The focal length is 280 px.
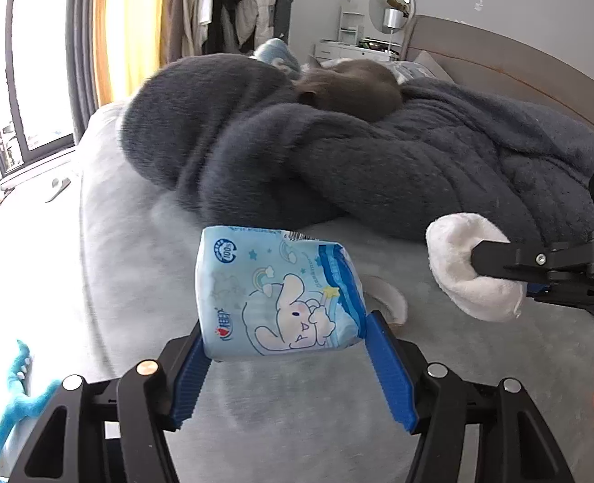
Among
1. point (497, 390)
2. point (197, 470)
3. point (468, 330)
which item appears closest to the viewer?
point (497, 390)

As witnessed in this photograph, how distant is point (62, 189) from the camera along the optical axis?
1.097 meters

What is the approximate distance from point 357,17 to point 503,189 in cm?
243.0

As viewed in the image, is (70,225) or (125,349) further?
(70,225)

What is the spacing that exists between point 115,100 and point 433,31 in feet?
7.056

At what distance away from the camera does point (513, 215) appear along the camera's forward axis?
28.2 cm

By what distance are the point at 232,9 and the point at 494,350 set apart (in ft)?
6.362

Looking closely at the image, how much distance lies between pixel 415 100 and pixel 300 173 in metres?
0.317

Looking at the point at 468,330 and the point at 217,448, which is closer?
the point at 217,448

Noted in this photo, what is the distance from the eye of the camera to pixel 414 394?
0.068 m

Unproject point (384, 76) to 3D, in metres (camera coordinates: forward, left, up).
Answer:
(0.402, -0.150, 0.281)

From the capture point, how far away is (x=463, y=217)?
0.135 m

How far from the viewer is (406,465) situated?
0.374 ft

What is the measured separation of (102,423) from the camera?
0.180 ft

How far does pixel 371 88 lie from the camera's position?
36.9 cm

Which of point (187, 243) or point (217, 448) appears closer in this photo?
point (217, 448)

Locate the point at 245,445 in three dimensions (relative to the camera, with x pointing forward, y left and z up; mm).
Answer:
(125, 28, -115)

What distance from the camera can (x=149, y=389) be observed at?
64 mm

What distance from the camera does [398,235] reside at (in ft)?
0.972

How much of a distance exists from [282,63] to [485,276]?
22.64 inches

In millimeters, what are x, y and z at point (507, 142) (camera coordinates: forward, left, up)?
(328, -334, 156)

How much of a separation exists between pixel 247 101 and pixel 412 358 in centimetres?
26.5

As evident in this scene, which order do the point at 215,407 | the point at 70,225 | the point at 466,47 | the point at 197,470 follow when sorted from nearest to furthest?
the point at 197,470
the point at 215,407
the point at 70,225
the point at 466,47
